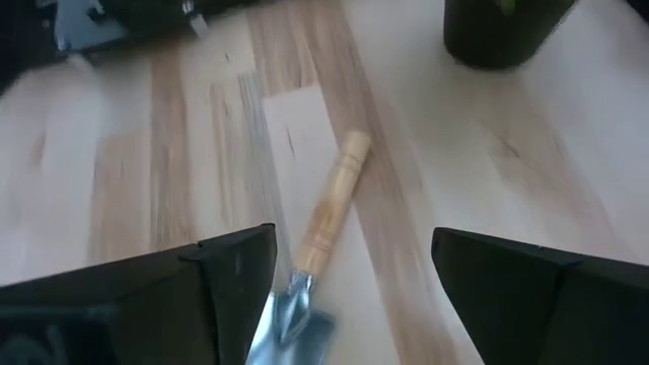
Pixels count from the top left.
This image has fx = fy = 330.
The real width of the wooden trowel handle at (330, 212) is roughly 1.8 centimetres.
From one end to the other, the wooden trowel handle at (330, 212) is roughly 9.3 centimetres.
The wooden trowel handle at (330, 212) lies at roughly 19.8 centimetres from the camera.
